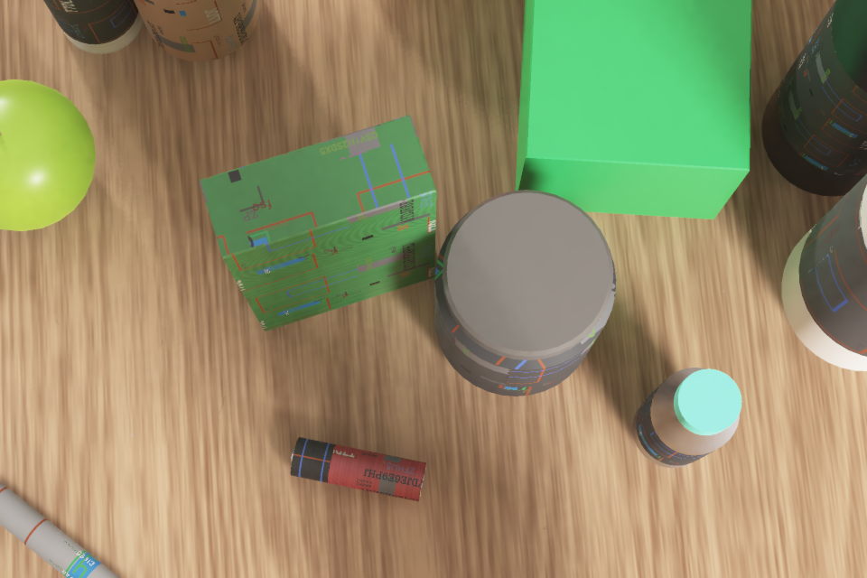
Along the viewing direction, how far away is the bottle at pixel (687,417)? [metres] 0.703
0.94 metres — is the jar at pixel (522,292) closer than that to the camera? yes
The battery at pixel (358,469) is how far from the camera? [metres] 0.789
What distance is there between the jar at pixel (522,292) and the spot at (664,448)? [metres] 0.117
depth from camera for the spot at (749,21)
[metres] 0.763
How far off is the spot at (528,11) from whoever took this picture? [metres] 0.807
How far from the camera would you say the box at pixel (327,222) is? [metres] 0.657
